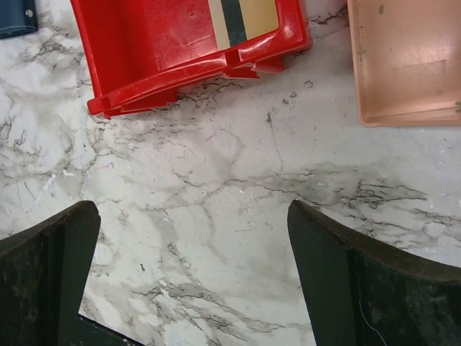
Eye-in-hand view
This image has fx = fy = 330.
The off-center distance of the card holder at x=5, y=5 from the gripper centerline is 188 millimetres to the left.
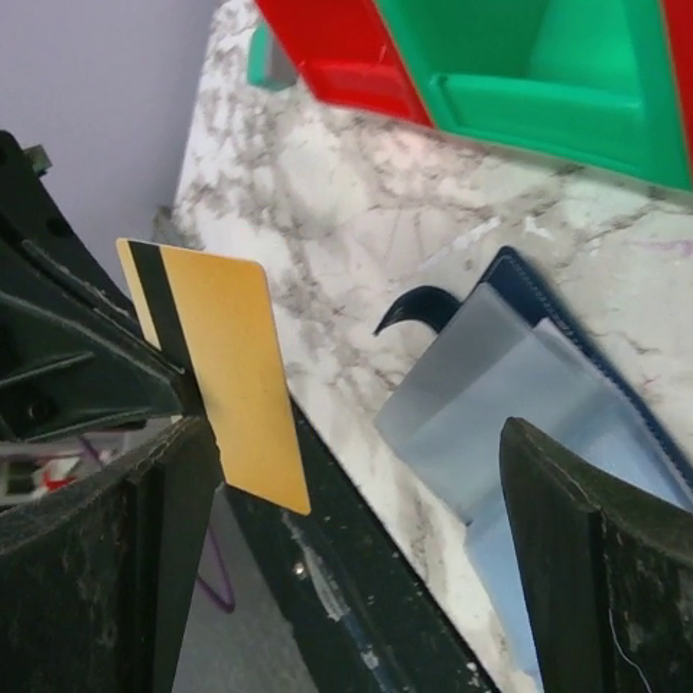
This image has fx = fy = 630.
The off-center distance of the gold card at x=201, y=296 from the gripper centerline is 41 millimetres to the left.
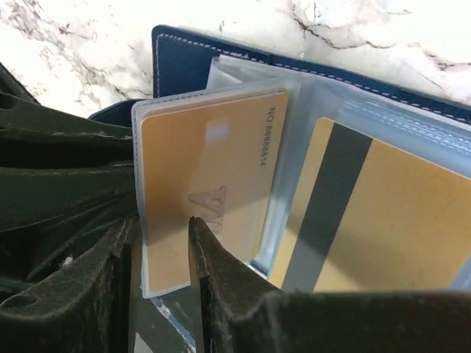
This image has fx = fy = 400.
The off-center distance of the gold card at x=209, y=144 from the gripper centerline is 16 millimetres to the right.
